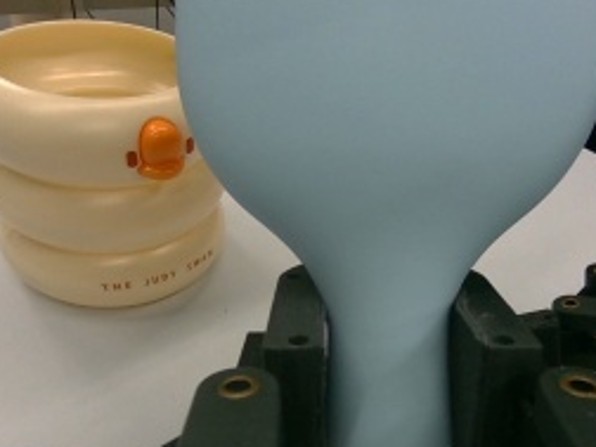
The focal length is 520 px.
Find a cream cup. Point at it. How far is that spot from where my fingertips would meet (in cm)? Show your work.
Where the fingertips would meet: at (379, 303), depth ≈ 11.4 cm
Cream cup: at (88, 164), depth ≈ 18.1 cm
Ahead = object depth - fingertip depth = 18.1 - 11.4 = 6.7 cm
Right of the fingertips ≈ -9.7 cm
Down from the fingertips ≈ -4.5 cm
Distance = sqrt(ahead^2 + right^2 + down^2) = sqrt(6.7^2 + (-9.7)^2 + (-4.5)^2) = 12.6 cm
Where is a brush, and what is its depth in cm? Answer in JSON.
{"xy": [391, 164], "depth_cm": 7.9}
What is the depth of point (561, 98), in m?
0.08
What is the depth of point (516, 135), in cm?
7.8
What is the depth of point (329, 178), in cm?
8.1
